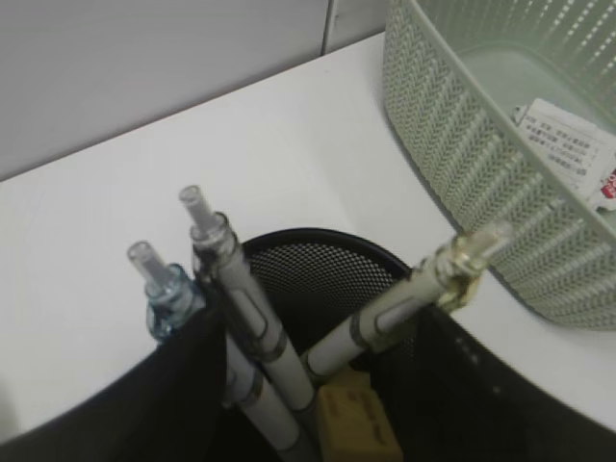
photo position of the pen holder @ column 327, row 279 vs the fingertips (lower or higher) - higher
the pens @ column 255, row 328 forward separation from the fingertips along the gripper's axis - 18mm
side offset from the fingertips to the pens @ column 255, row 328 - left: 18mm
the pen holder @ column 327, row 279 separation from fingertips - 43mm
